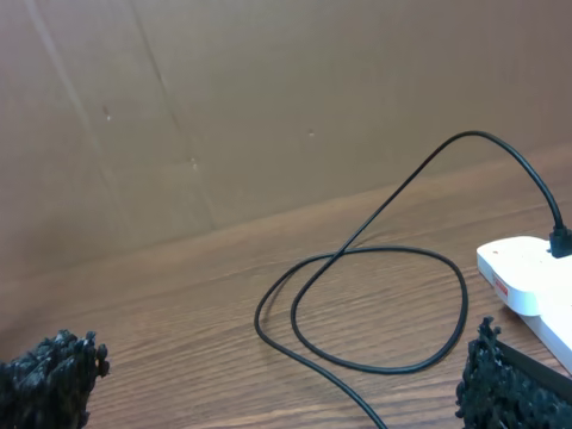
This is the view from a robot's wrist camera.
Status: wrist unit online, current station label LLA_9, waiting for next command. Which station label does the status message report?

LLA_9

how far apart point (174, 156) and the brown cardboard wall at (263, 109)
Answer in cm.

16.1

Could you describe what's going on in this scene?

A black cable lies in a loop on a brown wood-grain surface, with one end rising up and over to a plug at a white object on the right. A plain brown panel stands behind it. Two dark, bumpy gripper fingertips poke in at the lower left and lower right.

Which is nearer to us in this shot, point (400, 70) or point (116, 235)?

point (400, 70)

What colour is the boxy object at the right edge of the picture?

Mostly white

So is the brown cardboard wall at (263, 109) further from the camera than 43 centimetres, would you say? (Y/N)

Y.

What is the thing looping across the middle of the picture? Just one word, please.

Cable

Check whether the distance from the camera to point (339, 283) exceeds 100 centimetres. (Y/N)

N.

